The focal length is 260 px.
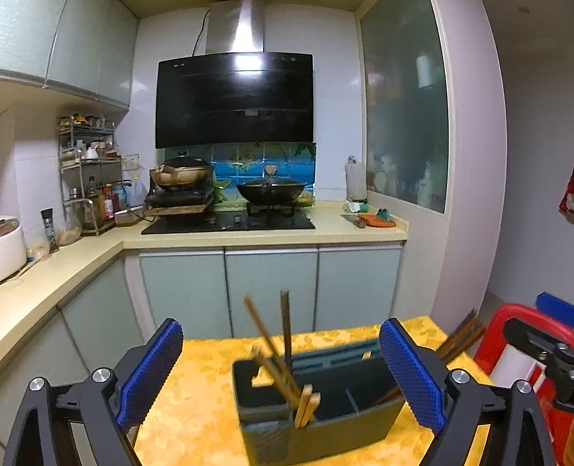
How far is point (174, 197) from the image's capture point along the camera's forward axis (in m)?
1.046

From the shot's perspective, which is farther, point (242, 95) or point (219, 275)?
point (242, 95)

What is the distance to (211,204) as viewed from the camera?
4.765ft

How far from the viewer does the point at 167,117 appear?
118.6 cm

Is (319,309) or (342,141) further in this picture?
(342,141)

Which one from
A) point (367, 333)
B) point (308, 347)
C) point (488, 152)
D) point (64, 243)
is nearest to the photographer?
point (308, 347)

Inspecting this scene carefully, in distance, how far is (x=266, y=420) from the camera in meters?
0.215

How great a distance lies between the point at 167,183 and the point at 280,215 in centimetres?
55.4

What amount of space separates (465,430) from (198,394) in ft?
1.498

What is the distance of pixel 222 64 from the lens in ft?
3.761

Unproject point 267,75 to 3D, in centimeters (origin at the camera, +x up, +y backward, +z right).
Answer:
(83.2, -119.7, -9.6)

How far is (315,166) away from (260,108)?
0.462 metres

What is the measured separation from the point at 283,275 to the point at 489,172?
0.910m

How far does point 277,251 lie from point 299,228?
14.6 cm

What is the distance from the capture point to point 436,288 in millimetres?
824

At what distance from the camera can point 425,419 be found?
0.198 ft

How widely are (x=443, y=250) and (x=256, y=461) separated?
0.839 metres

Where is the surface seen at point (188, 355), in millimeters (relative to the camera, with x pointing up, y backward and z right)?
(-255, -475, -206)

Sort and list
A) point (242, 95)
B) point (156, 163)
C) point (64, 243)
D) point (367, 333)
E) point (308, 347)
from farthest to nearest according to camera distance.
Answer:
1. point (156, 163)
2. point (242, 95)
3. point (64, 243)
4. point (367, 333)
5. point (308, 347)

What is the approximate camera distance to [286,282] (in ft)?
3.412

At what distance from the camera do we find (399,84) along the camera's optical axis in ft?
3.231

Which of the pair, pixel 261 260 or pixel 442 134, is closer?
pixel 442 134

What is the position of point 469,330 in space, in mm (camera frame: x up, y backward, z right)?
(-106, -228, 209)
